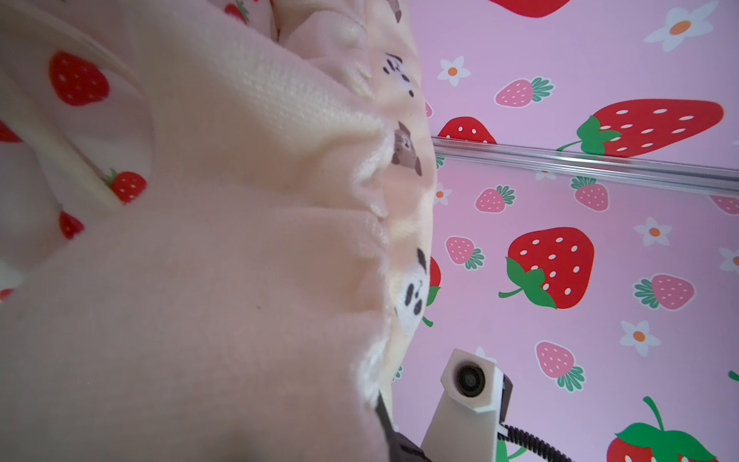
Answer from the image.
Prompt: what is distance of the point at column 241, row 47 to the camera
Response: approx. 6.3 centimeters

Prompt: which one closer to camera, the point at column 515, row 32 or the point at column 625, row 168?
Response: the point at column 515, row 32

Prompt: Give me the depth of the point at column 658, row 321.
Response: approx. 49.0 centimeters

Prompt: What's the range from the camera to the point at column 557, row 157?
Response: approx. 59.7 centimeters

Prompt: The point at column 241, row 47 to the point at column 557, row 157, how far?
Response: approx. 73.2 centimeters

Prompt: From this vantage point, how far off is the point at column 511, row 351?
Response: approx. 54.2 centimeters

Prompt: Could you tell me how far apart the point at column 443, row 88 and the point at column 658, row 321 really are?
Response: approx. 59.7 centimeters

